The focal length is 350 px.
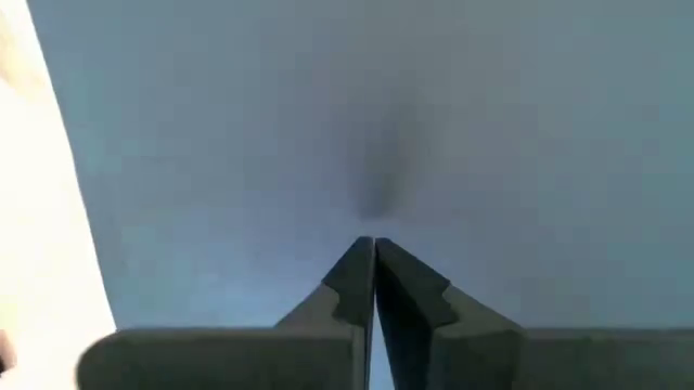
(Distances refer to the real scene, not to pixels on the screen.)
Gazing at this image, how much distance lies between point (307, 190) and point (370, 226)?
0.078ft

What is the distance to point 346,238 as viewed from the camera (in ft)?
0.383

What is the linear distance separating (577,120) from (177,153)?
12.5 cm

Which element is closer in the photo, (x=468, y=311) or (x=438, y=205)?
(x=468, y=311)

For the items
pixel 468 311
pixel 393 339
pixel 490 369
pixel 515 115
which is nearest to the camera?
pixel 490 369

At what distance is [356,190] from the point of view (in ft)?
0.370

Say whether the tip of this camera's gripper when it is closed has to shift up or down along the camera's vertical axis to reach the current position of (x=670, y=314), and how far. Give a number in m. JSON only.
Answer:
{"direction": "down", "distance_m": 0.024}

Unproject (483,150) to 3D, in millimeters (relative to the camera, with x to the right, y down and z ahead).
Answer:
(43, -15, 110)

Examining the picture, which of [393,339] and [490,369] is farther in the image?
[393,339]

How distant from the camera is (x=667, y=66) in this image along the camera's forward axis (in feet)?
0.346

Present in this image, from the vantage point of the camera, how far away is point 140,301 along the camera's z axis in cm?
12.1

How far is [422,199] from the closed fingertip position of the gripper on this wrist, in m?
0.023

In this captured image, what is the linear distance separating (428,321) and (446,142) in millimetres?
65

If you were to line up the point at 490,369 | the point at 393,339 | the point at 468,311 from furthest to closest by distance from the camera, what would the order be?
the point at 393,339, the point at 468,311, the point at 490,369

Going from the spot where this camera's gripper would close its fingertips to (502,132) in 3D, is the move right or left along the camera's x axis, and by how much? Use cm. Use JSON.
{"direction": "right", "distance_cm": 3.8}

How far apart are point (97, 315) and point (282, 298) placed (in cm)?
6.6

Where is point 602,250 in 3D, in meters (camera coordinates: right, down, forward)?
(0.088, 0.019, 0.119)

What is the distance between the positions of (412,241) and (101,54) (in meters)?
0.111

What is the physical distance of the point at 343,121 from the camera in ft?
0.354

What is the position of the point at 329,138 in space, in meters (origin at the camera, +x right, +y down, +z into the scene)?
(-0.005, -0.018, 0.109)

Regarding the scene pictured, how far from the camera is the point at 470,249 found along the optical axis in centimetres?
11.8

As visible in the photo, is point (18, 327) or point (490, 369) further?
point (18, 327)

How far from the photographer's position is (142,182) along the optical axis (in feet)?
0.365

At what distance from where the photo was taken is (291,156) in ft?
0.362

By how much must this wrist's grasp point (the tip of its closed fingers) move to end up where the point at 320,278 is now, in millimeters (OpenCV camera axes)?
(-19, 10, 11)

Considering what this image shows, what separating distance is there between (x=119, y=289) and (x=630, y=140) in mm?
176

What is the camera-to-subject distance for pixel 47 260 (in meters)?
0.117
